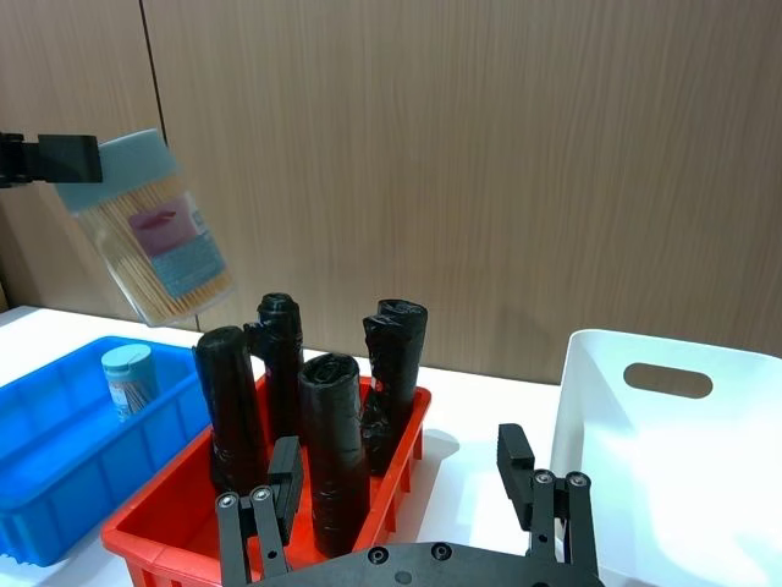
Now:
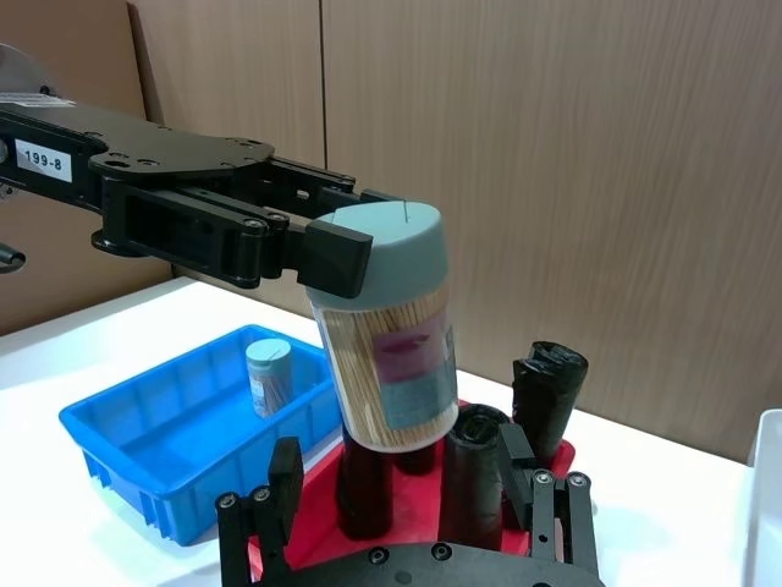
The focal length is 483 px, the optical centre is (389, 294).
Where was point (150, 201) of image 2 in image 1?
out of view
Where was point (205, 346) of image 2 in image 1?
[54, 363]
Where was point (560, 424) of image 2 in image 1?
[412, 370]
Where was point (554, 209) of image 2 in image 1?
[392, 188]
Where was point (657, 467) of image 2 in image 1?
[507, 403]
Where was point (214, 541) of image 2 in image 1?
[84, 553]
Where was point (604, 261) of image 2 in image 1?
[440, 230]
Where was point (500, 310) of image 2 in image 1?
[359, 288]
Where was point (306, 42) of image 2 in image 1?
[133, 42]
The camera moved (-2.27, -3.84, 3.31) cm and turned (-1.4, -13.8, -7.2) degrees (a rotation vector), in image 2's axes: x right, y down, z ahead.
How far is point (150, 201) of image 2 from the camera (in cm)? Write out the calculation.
In image 1: out of view, so can't triangulate
Depth ≈ 12.6 cm
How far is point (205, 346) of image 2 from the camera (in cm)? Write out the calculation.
In image 1: (54, 363)
Lens distortion: small
Without the rotation = (54, 363) rotated by (1.4, 13.8, 7.2) degrees = (200, 313)
Parallax in y = 313 - 346 = -33 px
Pixels from centre = 313 - 294 = 19 px
Depth = (focal length × move down - pixels from centre × move ahead) / parallax = (483 × (-3.84) - 19 × 3.31) / (-33) = (-1854.72 - 62.89) / (-33) = -1917.61 / (-33) = 58.1 cm
